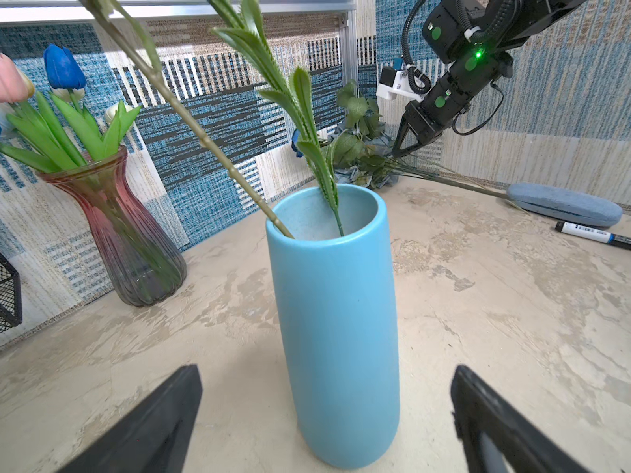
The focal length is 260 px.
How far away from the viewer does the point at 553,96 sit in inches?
19.01

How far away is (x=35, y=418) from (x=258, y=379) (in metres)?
0.26

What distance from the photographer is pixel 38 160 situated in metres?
0.31

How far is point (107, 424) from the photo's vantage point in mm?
300

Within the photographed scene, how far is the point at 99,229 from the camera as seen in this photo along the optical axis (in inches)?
14.75

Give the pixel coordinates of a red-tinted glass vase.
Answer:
(123,229)

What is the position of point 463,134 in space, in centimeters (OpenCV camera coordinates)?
(34.9, -22.6, 60.7)

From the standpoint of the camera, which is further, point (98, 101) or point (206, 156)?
point (206, 156)

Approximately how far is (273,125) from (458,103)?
424 millimetres

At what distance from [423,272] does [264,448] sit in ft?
0.97

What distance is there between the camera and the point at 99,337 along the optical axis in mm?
400

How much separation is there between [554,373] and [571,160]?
1.473ft

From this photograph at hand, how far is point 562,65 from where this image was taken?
455mm

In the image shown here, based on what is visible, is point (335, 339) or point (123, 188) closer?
point (335, 339)

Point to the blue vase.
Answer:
(336, 327)

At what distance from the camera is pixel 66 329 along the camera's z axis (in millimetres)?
424

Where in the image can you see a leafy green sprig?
(307, 135)

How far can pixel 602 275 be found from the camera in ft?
1.16

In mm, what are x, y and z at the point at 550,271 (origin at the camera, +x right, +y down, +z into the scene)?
(339, 47, 372)

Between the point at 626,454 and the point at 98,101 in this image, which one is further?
the point at 98,101
